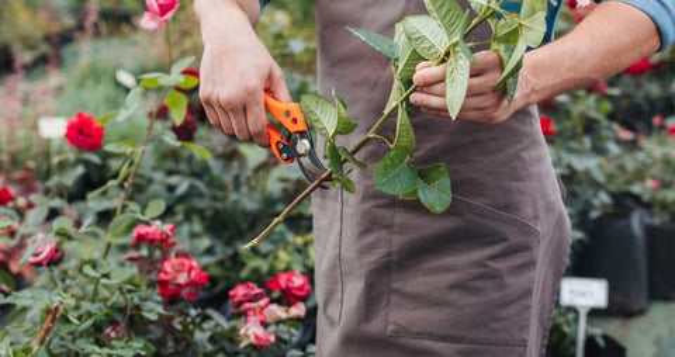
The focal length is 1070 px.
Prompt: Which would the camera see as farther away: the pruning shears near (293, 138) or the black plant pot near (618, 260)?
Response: black plant pot

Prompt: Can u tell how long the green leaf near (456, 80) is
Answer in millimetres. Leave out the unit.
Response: 68

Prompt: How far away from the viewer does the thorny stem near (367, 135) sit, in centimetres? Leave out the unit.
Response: 114.1

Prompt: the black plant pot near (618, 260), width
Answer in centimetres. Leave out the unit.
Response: 24.8

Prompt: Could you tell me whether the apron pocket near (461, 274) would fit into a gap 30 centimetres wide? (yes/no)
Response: Yes

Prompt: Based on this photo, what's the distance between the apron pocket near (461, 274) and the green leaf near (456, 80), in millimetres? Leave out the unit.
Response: 307

